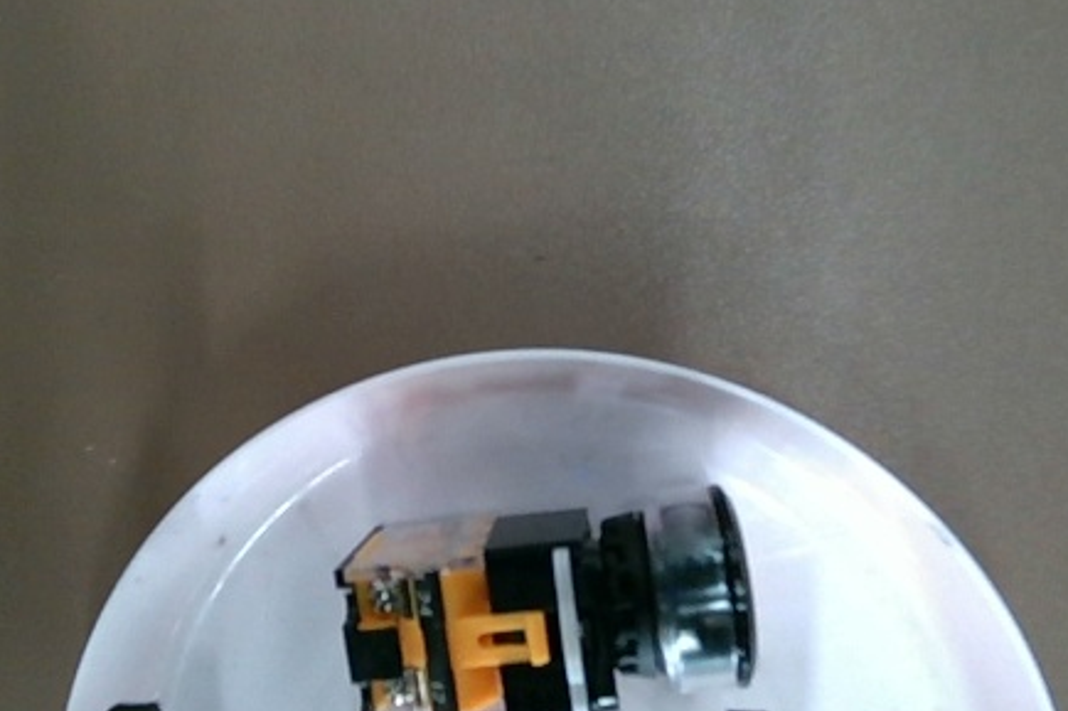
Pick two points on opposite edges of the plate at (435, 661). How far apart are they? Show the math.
Real size ≈ 17.2 cm
Edges: (82, 661), (1032, 661)
Size in pixels = 1032 − 82 = 950 px
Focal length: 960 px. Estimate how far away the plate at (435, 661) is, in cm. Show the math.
Depth = focal length × real size / size in pixels = 960 × 17.2 / 950 = 17.4 cm
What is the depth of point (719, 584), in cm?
15.3
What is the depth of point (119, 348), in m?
0.192
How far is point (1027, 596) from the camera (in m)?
0.181
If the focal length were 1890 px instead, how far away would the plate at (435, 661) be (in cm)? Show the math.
Depth = focal length × real size / size in pixels = 1890 × 17.2 / 950 = 34.2 cm
